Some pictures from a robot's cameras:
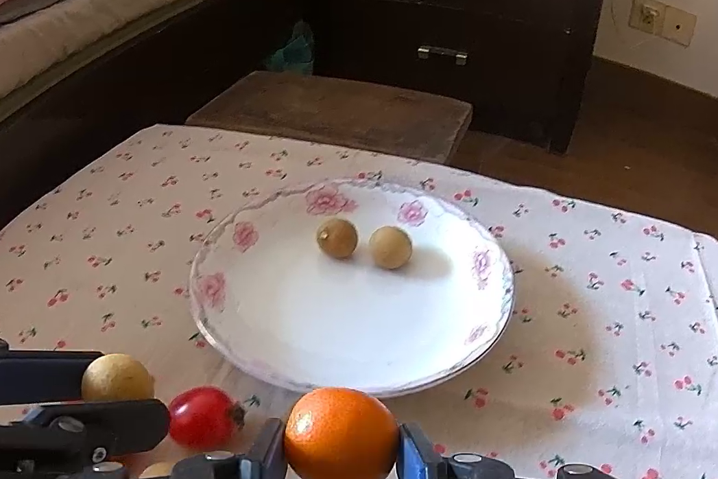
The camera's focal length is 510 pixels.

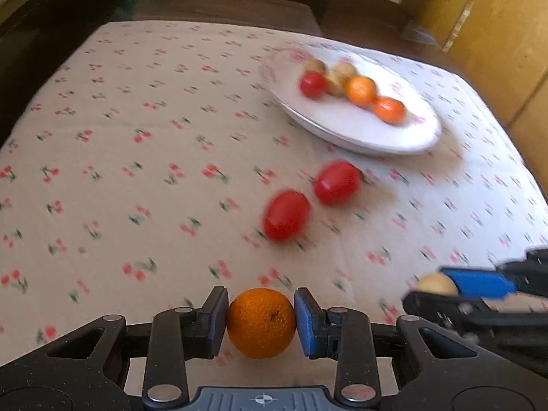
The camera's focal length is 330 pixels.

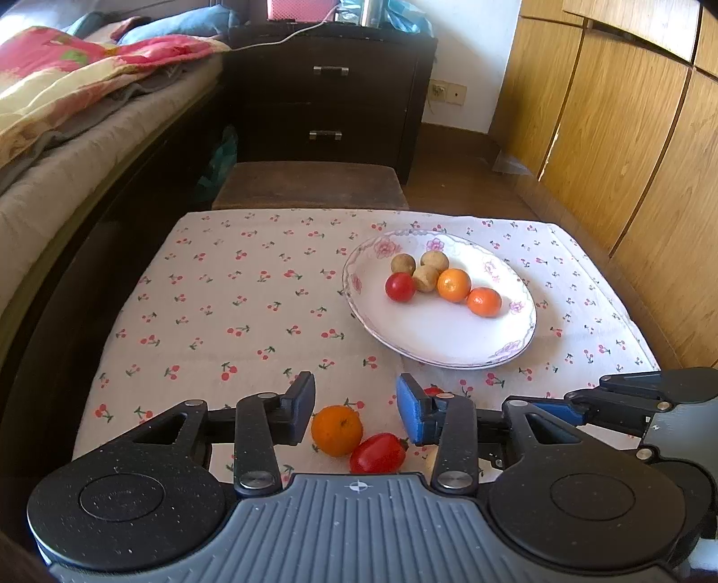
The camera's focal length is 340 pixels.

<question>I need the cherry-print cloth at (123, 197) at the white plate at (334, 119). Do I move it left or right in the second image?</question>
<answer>right</answer>
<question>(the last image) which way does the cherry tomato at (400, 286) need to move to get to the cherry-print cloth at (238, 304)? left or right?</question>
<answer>left</answer>
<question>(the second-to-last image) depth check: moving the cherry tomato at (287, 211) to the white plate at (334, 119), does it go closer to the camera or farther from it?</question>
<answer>farther</answer>
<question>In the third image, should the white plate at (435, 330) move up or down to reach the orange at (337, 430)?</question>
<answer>down</answer>
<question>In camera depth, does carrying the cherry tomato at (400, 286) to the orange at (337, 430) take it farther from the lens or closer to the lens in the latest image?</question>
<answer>closer</answer>
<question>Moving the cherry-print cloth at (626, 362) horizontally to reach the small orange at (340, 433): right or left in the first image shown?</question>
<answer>left</answer>
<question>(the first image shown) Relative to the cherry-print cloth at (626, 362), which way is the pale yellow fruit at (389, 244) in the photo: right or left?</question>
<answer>left</answer>
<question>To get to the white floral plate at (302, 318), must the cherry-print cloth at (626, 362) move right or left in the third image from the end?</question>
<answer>left</answer>
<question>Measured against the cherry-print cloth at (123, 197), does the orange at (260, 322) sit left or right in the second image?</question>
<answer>right</answer>
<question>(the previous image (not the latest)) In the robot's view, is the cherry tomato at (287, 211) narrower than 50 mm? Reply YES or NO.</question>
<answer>YES</answer>
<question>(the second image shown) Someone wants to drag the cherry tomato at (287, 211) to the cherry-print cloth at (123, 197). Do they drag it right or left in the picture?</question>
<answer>left</answer>
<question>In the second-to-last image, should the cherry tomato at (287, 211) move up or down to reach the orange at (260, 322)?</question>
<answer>down</answer>
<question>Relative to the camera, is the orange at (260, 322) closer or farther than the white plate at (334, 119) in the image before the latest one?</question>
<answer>closer</answer>
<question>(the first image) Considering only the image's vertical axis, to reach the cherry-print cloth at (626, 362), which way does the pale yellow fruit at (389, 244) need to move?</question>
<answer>down</answer>
